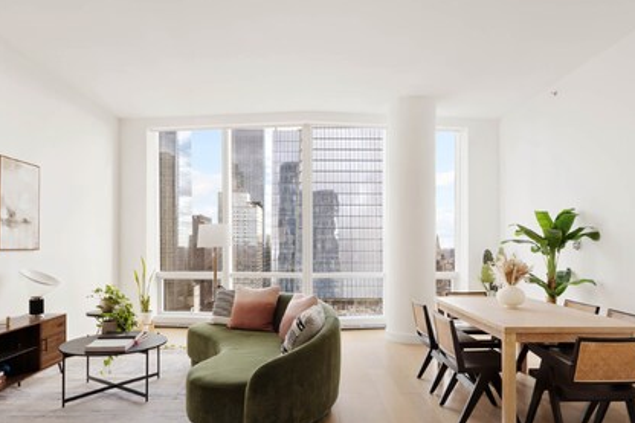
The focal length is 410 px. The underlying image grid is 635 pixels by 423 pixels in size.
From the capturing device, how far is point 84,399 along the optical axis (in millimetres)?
3305

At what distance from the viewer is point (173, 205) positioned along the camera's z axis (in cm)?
655

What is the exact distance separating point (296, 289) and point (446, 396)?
339cm

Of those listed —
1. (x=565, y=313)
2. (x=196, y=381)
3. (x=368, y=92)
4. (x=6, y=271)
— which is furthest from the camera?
(x=368, y=92)

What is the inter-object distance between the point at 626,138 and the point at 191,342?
470 cm

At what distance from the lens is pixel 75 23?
3.67 meters

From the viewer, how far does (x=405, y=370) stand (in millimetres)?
4220

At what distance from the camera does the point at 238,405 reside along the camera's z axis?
8.31ft

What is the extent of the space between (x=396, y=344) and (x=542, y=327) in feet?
9.28

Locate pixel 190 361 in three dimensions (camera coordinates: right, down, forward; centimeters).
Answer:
(-142, 167, 441)

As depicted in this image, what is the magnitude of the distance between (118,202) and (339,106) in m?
3.64

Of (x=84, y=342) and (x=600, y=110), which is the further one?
(x=600, y=110)

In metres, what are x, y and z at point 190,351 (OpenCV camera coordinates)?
(-1.34, 1.49, 4.18)

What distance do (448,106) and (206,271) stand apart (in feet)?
14.3

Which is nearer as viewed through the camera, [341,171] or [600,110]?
[600,110]

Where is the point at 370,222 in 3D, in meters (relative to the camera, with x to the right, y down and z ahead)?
(0.83, 0.19, 6.49)

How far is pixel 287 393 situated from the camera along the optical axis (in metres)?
2.58

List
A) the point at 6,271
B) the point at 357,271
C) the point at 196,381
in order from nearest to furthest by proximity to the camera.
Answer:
the point at 196,381 → the point at 6,271 → the point at 357,271

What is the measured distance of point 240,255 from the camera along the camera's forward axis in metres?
6.39

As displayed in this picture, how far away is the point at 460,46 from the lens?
418cm

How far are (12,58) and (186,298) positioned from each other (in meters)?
3.79

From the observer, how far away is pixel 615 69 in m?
4.15
